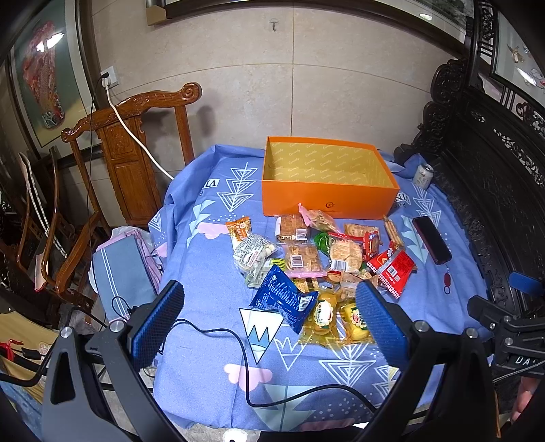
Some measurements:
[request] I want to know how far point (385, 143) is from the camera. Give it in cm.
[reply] It's roughly 66.8 cm from the lens.
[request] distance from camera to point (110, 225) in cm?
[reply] Somewhere near 113.4 cm.
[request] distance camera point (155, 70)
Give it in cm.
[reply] Looks like 48.5 cm.
